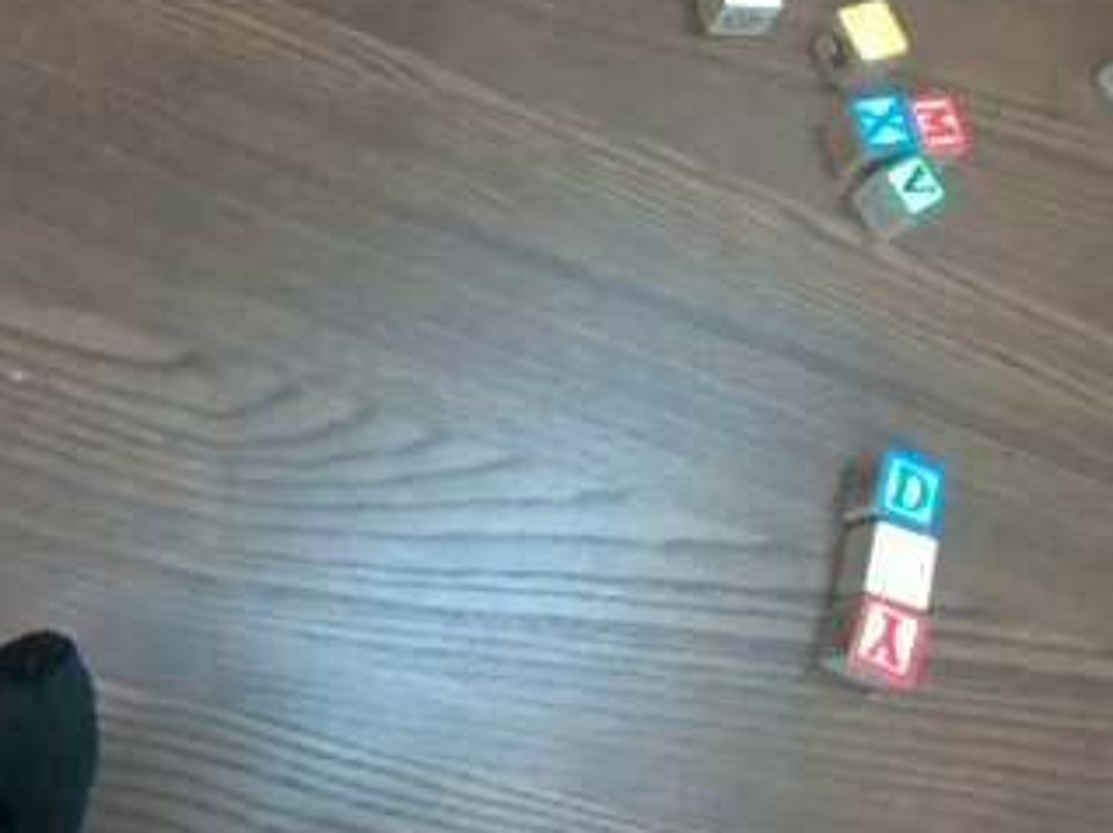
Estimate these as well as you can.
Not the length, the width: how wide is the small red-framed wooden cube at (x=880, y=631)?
4.0 cm
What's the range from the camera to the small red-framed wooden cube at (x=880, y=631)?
46.5 cm
